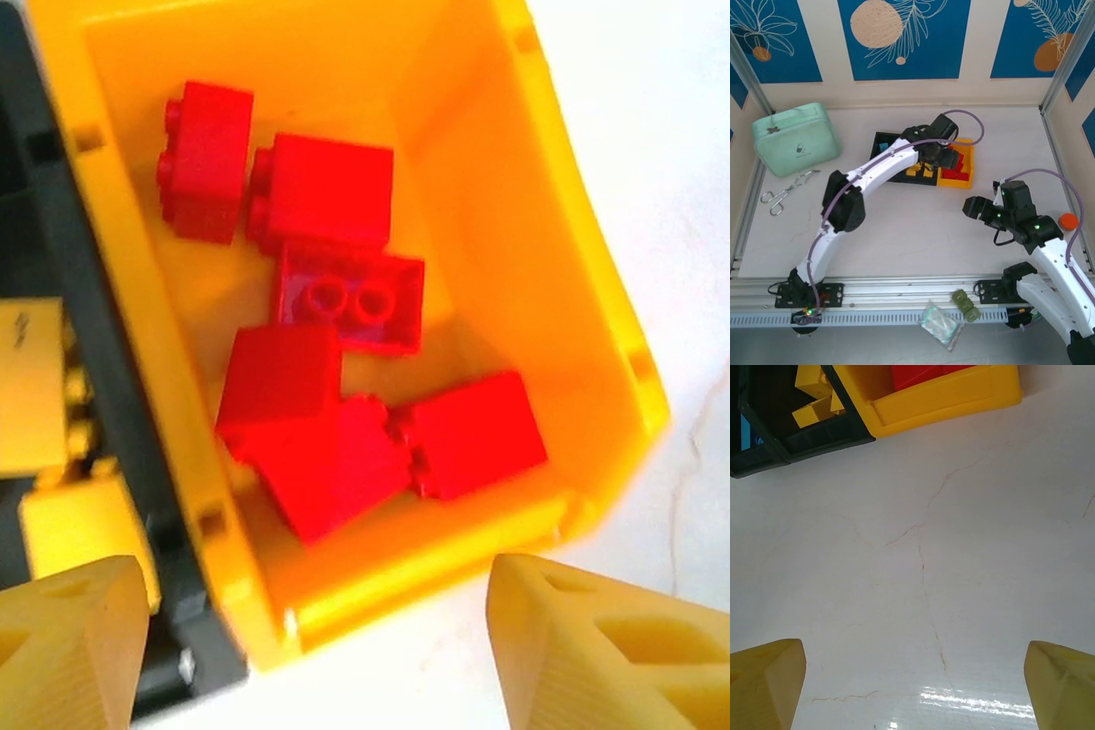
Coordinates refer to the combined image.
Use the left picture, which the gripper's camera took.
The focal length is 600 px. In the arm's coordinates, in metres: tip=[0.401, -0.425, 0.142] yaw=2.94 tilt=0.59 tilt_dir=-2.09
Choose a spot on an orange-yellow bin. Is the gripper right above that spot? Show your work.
Orange-yellow bin: at (587, 289)
Spot straight below the gripper: (251, 505)
Error right in the picture ≈ 0.081 m
Error up in the picture ≈ 0.060 m
Picture right, in the arm's axes = (cos(yaw), sin(yaw)) = (cos(2.94), sin(2.94)) = (-0.980, 0.200)
Picture up, in the arm's axes = (-sin(yaw), cos(yaw)) = (-0.200, -0.980)
Move = error right × picture right + error up × picture up = 0.081 × (-0.980, 0.200) + 0.060 × (-0.200, -0.980) = (-0.091, -0.043) m
Target = tip + move = (0.401, -0.425) + (-0.091, -0.043) = (0.310, -0.468) m
Length of the move = √((-0.091)² + (-0.043)²) = 0.101 m
Lined up (within 0.02 m)? 0.101 ≥ 0.02, so no
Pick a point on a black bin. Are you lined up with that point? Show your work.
Black bin: at (63, 227)
Spot straight below the gripper: (251, 505)
Error right in the picture ≈ -0.047 m
Error up in the picture ≈ 0.069 m
Picture right, in the arm's axes = (cos(yaw), sin(yaw)) = (cos(2.94), sin(2.94)) = (-0.980, 0.200)
Picture up, in the arm's axes = (-sin(yaw), cos(yaw)) = (-0.200, -0.980)
Move = error right × picture right + error up × picture up = -0.047 × (-0.980, 0.200) + 0.069 × (-0.200, -0.980) = (0.032, -0.077) m
Target = tip + move = (0.401, -0.425) + (0.032, -0.077) = (0.433, -0.502) m
Length of the move = √(0.032² + (-0.077)²) = 0.083 m
Lined up (within 0.02 m)? 0.083 ≥ 0.02, so no
